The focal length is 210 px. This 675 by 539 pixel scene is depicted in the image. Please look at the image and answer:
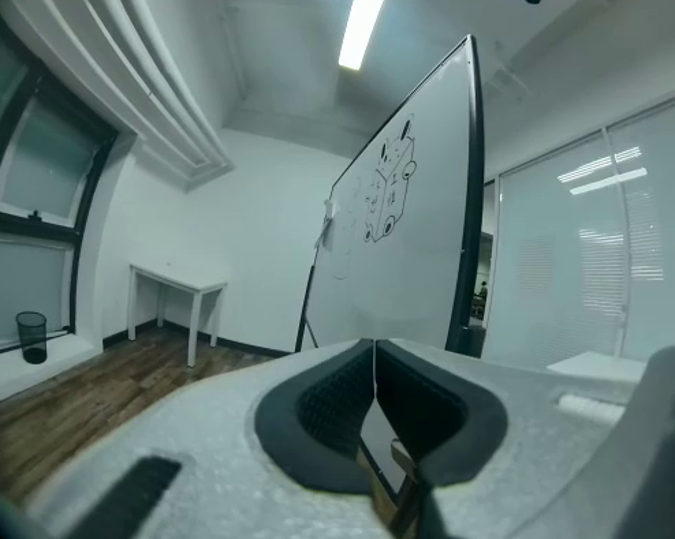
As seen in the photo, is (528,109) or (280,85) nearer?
(528,109)

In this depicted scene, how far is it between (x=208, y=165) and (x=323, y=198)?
1.492 metres

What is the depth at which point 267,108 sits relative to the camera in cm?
229.1

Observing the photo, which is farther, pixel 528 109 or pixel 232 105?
pixel 232 105

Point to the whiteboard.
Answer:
[392, 236]

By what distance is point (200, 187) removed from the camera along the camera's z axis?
2.175 m

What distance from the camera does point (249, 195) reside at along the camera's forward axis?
2.253 meters

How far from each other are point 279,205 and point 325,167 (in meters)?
0.733

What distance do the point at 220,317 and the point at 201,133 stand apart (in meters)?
1.913

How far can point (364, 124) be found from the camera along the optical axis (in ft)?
8.036

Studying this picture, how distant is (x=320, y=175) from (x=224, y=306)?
6.200 ft

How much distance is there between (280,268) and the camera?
91.76 inches

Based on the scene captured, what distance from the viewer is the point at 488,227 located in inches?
88.32

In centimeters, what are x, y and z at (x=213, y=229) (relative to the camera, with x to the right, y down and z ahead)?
(-142.7, -41.7, 222.1)

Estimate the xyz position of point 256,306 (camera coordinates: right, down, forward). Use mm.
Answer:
(-920, 425, 2327)

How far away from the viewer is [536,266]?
3.899 feet

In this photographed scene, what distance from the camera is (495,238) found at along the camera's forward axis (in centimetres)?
160.7

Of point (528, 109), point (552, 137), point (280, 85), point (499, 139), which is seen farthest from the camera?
point (280, 85)
